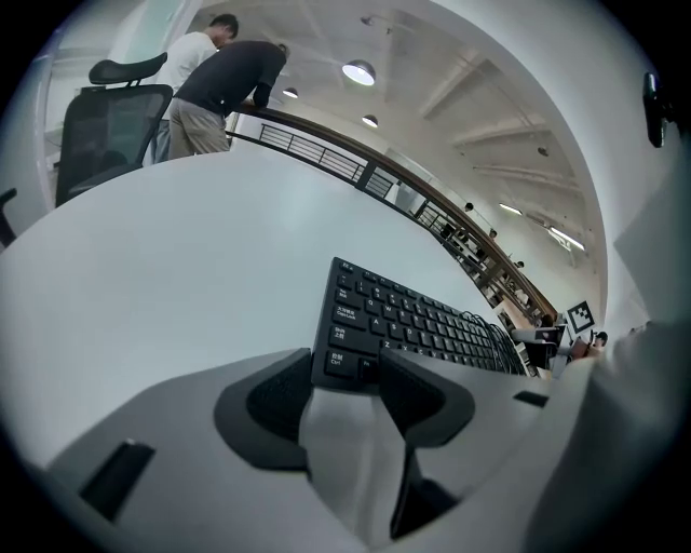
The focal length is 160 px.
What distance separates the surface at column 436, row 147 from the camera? 327.3 cm
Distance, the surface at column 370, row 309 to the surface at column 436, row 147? 517.0 cm
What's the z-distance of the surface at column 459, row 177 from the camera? 351.8 cm
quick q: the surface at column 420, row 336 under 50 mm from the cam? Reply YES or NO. NO
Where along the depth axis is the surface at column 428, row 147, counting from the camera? 335.4 cm
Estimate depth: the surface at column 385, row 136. 349.7 cm
